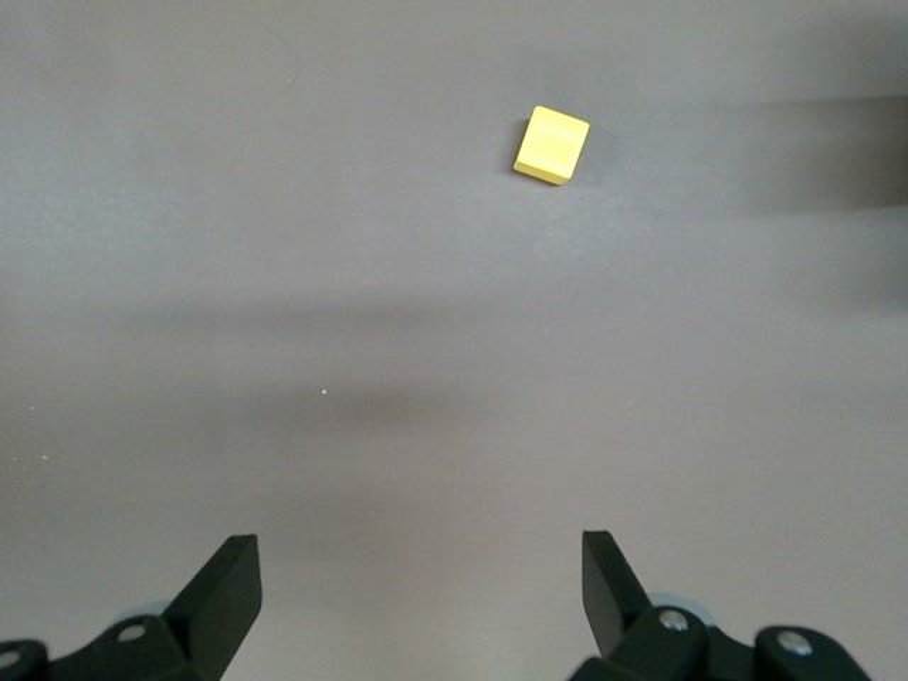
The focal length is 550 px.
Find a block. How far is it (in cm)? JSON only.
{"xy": [551, 144], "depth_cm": 47.6}
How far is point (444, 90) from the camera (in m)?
0.52
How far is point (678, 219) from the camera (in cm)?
53.0
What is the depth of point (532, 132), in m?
0.47
